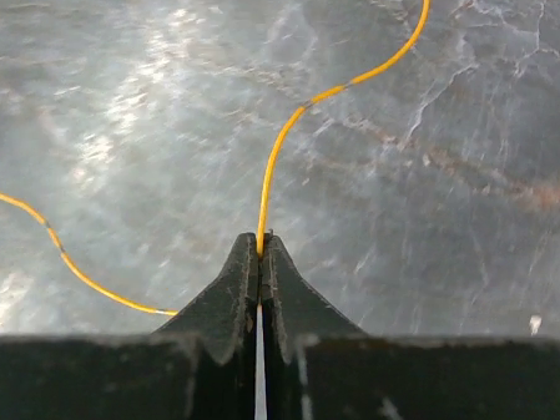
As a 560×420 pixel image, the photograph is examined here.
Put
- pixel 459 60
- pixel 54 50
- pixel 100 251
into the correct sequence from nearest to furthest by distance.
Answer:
pixel 459 60 < pixel 54 50 < pixel 100 251

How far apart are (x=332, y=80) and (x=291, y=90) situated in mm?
18

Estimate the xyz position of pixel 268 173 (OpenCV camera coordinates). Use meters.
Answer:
(-0.005, -0.016, 0.214)

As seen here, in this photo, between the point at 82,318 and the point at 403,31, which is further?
the point at 82,318

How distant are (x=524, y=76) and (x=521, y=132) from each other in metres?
0.022

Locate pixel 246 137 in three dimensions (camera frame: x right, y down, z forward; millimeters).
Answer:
(-15, -32, 213)

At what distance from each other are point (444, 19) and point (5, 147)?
0.208 meters

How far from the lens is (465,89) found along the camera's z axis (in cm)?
19.6

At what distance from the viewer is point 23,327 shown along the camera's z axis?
0.254 metres

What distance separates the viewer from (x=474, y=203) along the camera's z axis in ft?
0.675

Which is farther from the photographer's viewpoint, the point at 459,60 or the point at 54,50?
the point at 54,50

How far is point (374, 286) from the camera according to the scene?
8.68 inches

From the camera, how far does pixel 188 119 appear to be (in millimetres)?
215

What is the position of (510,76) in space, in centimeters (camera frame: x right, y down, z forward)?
(9.1, -5.3, 19.2)

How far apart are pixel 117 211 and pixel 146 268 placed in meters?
0.031

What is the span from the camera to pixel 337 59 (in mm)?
200

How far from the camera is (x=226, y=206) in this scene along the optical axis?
22.2 cm

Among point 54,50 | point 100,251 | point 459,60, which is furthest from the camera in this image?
point 100,251

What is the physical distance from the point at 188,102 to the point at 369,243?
0.101 metres

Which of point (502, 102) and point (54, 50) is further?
point (54, 50)

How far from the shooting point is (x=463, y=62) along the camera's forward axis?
193mm

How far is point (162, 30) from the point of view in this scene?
0.207m

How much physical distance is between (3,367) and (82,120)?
21.0 centimetres
